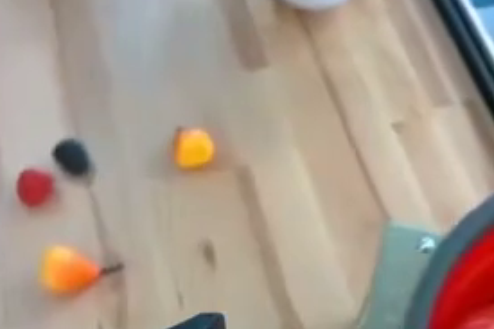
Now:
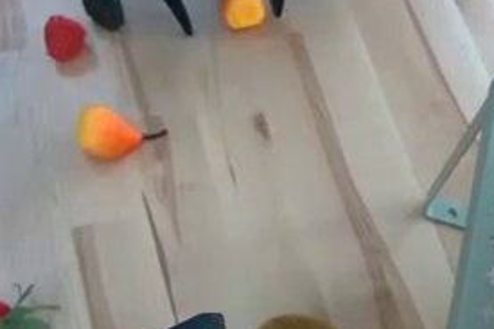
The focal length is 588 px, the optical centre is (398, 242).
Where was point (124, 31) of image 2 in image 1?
[89, 175]
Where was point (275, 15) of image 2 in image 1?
[225, 151]
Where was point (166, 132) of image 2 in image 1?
[122, 265]
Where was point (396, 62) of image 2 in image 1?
[335, 186]
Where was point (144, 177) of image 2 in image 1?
[101, 307]
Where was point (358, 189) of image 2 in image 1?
[296, 309]
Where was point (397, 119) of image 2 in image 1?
[335, 240]
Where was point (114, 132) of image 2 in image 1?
[71, 271]
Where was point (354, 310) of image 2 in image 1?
out of view
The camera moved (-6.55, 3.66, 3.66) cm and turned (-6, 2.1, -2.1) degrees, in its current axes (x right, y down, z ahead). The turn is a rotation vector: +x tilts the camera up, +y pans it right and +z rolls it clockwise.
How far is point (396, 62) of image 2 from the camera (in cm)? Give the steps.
Same point in image 1: (335, 186)
Lens distortion: small
With the camera's turn undone = (335, 186) rotated by (6, -2.1, 2.1) degrees = (315, 120)
Parallax in x = 315 - 396 = -81 px
Pixels from centre = 315 - 398 = -83 px
Depth = (focal length · move right - pixels from centre · move ahead) / parallax = (588 · (-6.55) - (-83) · 3.66) / (-81) = (-3851.4 - (-303.78)) / (-81) = -3547.62 / (-81) = 43.8 cm
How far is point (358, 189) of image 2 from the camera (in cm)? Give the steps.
Same point in image 1: (296, 309)
Lens distortion: small
With the camera's turn undone = (296, 309) rotated by (6, -2.1, 2.1) degrees = (273, 243)
Parallax in x = 273 - 358 = -85 px
Pixels from centre = 273 - 398 = -125 px
Depth = (focal length · move right - pixels from centre · move ahead) / parallax = (588 · (-6.55) - (-125) · 3.66) / (-85) = (-3851.4 - (-457.5)) / (-85) = -3393.9 / (-85) = 39.9 cm
